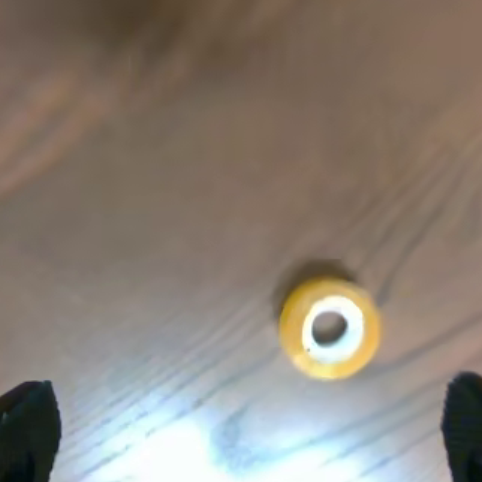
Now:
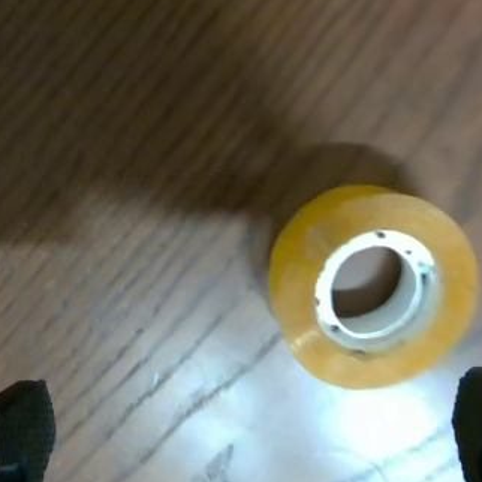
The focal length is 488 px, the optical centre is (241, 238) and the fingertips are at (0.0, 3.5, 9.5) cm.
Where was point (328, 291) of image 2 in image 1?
[310, 329]
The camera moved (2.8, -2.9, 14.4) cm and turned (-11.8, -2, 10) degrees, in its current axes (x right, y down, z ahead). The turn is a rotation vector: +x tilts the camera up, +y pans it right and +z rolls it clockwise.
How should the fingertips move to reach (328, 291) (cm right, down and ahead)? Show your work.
In image 1: (310, 329)
Lens distortion: small
Corrected for the turn = (310, 329) rotated by (11.8, 2, -10) degrees = (332, 214)
Shift in y = 214 - 291 = -77 px
Pixels from centre = 214 - 238 = -24 px
Depth = (focal length × move down - pixels from centre × move ahead) / shift = (488 × (-2.9) - (-24) × 14.4) / (-77) = (-1415.2 - (-345.6)) / (-77) = -1069.6 / (-77) = 13.9 cm
Right of the camera = (x - centre x) × depth / focal length = (328 - 241) × 13.9 / 488 = 2.5 cm
Down from the camera = (y - centre y) × depth / focal length = (291 - 238) × 13.9 / 488 = 1.5 cm
Offset = (right, down, depth) - fingertips = (2.5, 1.5, 13.9) - (0.0, 3.5, 9.5) = (2.5, -2.0, 4.4) cm
Would closing now pinch that exact spot? no
